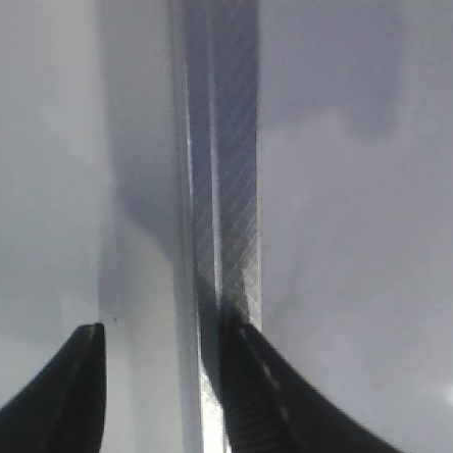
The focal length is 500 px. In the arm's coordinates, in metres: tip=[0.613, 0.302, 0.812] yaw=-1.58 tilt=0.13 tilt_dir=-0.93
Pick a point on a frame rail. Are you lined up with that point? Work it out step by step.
Frame rail: pixel (223, 204)
Going straight down, the gripper lands at: (161, 332)
Offset right in the picture ≈ 0.014 m
Offset up in the picture ≈ 0.037 m
Picture right, in the arm's axes = (cos(yaw), sin(yaw)) = (cos(-1.58), sin(-1.58)) = (-0.009, -1.000)
Picture up, in the arm's axes = (-sin(yaw), cos(yaw)) = (1.000, -0.009)
Move = offset right × picture right + offset up × picture up = 0.014 × (-0.009, -1.000) + 0.037 × (1.000, -0.009) = (0.037, -0.014) m
Goal = tip + move = (0.613, 0.302) + (0.037, -0.014) = (0.650, 0.288) m
Length of the move = √(0.037² + (-0.014)²) = 0.040 m
Lined up (within 0.02 m)? 0.040 ≥ 0.02, so no
